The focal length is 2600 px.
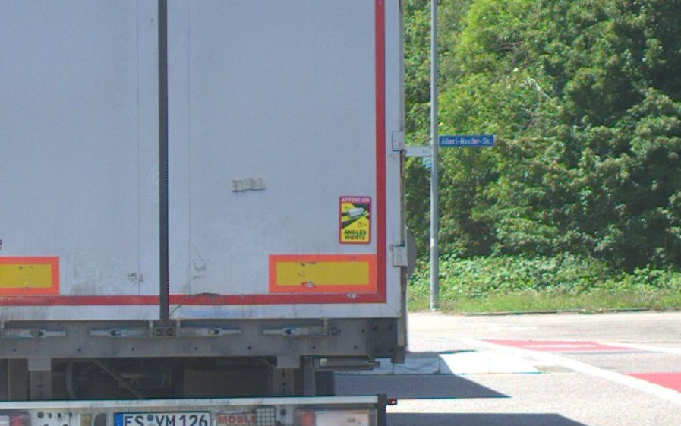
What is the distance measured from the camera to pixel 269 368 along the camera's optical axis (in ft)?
47.4

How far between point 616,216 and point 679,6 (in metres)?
4.55

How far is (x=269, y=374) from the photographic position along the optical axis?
14932 millimetres

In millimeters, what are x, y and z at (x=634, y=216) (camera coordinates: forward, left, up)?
(51617, -5768, -75)

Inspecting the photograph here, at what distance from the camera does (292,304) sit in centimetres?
1309

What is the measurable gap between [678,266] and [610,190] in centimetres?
226

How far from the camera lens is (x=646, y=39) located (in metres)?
49.9

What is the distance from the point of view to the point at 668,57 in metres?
50.1

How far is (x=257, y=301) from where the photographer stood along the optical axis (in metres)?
13.1

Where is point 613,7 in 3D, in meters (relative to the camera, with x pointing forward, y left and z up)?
(51.31, -5.31, 3.98)

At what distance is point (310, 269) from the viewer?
1310 cm

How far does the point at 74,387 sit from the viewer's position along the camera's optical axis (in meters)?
15.5

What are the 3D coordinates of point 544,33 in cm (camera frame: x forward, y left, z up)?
(5247, -408, 357)

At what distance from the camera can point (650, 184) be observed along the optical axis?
50575 mm
